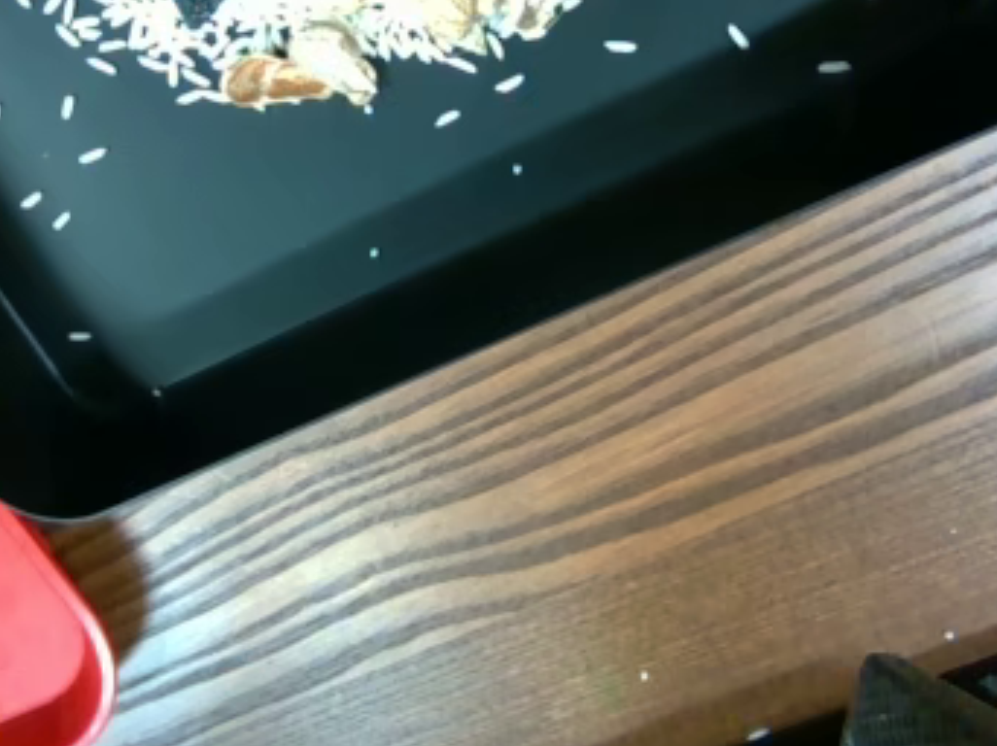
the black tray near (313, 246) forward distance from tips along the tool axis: 15 cm
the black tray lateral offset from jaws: 2 cm to the left
